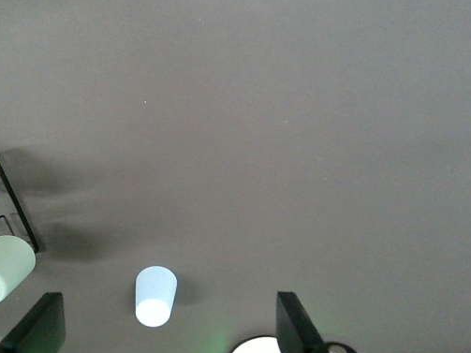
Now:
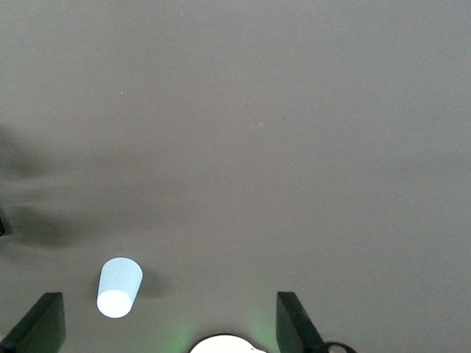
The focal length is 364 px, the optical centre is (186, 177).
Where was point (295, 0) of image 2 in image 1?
out of view
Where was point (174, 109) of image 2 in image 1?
[198, 113]
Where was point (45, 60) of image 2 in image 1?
[68, 76]
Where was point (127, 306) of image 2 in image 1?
[166, 314]
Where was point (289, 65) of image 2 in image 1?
[311, 59]
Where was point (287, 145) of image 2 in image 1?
[314, 140]
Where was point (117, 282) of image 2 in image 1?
[153, 290]
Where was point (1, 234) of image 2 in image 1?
[36, 251]
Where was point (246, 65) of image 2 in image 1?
[267, 63]
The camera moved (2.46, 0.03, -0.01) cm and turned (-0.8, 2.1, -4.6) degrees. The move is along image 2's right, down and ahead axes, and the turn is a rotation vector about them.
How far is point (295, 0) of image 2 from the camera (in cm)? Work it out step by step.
In image 1: out of view, so can't triangulate
Depth by eye ~ 51.0 cm
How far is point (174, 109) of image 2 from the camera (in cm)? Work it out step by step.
In image 1: (198, 113)
Lens distortion: small
With the camera's turn undone = (198, 113) rotated by (0.8, -2.1, 4.6) degrees = (190, 108)
Disparity in x = 190 - 174 = 16 px
Pixels from centre = 190 - 186 = 4 px
Depth = (focal length * move right - pixels from centre * move ahead) / disparity = (364 * 2.46 - 4 * (-0.01)) / 16 = (895.44 - (-0.04)) / 16 = 895.48 / 16 = 56.0 cm
